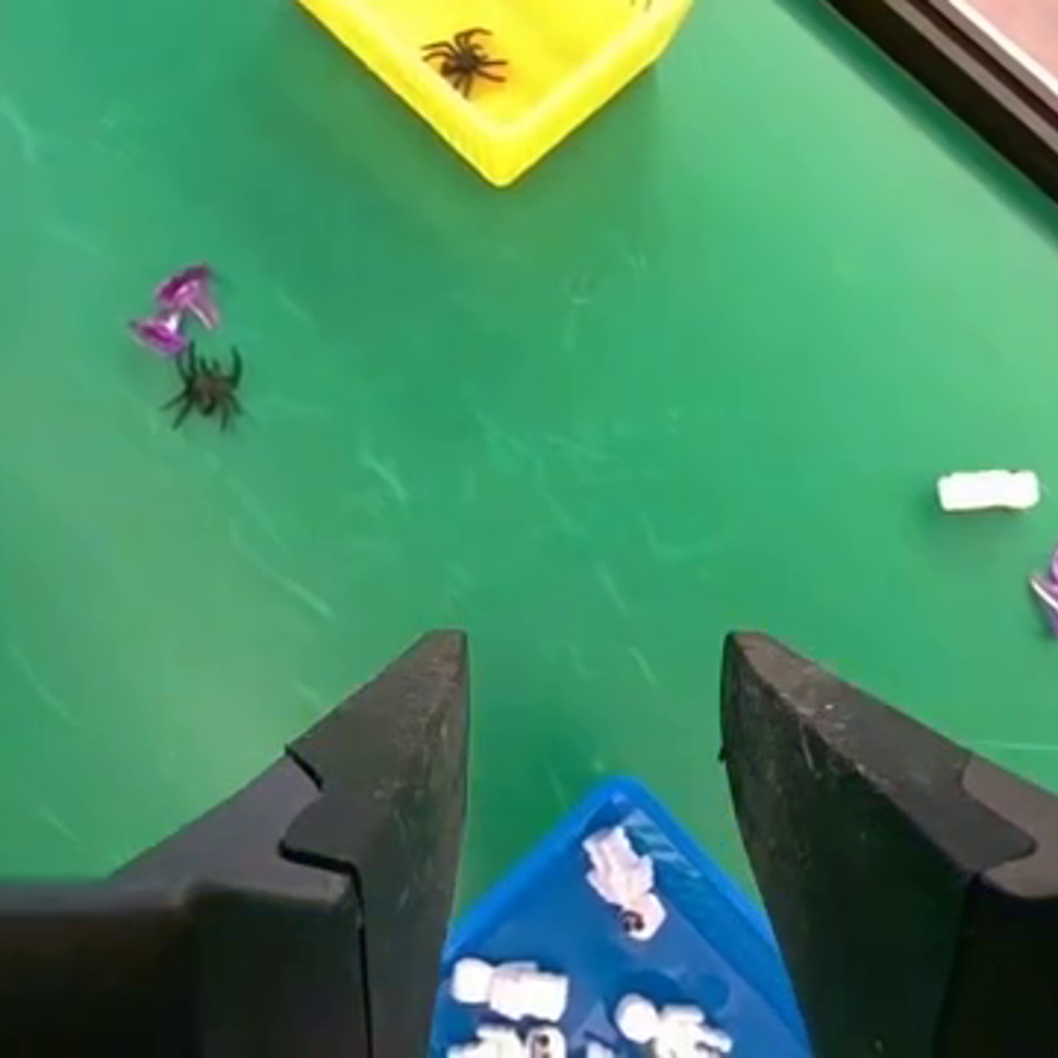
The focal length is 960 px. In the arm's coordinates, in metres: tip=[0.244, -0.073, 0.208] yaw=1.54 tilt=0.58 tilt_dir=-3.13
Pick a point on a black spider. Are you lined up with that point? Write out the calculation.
Black spider: pixel (465, 57)
Spot straight below the gripper: (577, 723)
Gap right in the picture ~ -0.041 m
Gap up in the picture ~ 0.249 m
Picture right, in the arm's axes = (cos(yaw), sin(yaw)) = (cos(1.54), sin(1.54)) = (0.031, 1.000)
Picture up, in the arm's axes = (-sin(yaw), cos(yaw)) = (-1.000, 0.031)
Move = gap right * picture right + gap up * picture up = -0.041 * (0.031, 1.000) + 0.249 * (-1.000, 0.031) = (-0.250, -0.033) m
Goal = tip + move = (0.244, -0.073) + (-0.250, -0.033) = (-0.006, -0.106) m
Distance to move = sqrt((-0.250)**2 + (-0.033)**2) = 0.252 m
Lined up (within 0.02 m)? 0.252 >= 0.02, so no
